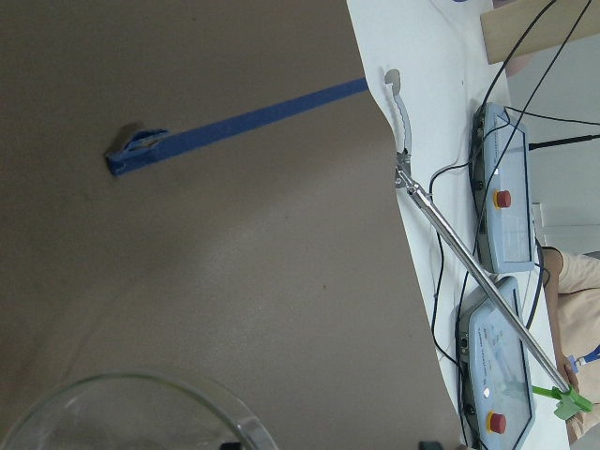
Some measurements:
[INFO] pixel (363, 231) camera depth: 33.6 cm
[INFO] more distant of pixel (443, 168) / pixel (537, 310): Pixel (537, 310)
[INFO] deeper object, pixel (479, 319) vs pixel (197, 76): Pixel (479, 319)
